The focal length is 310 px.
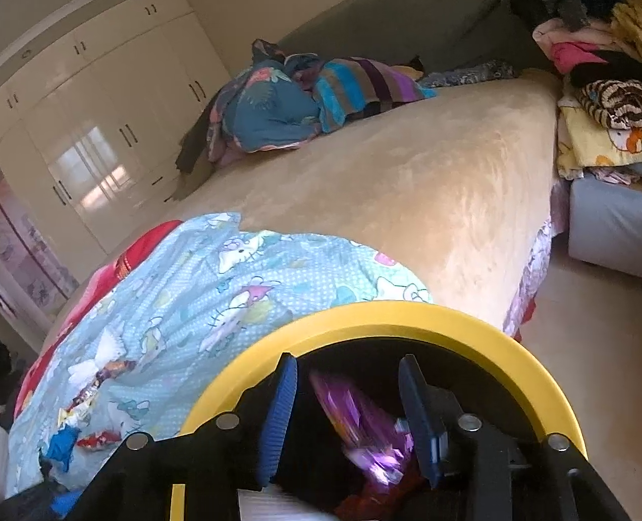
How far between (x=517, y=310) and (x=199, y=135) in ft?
5.409

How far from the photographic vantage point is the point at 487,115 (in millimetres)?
557

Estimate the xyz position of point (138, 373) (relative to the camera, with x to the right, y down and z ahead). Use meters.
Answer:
(-0.264, 0.152, 0.363)

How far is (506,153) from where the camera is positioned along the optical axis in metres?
0.456

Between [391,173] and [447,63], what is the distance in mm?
1036

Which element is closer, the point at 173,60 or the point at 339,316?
the point at 339,316

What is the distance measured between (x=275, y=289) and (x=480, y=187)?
33.3 cm

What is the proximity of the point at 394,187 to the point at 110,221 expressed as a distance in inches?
111.28

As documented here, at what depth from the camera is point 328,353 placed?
0.231 m

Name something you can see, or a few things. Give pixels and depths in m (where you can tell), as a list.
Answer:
- shiny purple foil wrapper (364, 430)
- bed (399, 192): 0.432 m

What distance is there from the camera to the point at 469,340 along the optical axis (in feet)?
0.553

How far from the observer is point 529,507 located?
1.84 inches

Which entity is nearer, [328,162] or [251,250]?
[251,250]

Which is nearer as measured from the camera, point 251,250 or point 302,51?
point 251,250

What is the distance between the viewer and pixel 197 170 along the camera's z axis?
5.151ft

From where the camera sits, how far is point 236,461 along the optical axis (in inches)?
2.59

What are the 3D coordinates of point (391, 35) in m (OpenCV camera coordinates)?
(0.314, -1.117, 1.198)

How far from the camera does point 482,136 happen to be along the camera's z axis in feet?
1.583
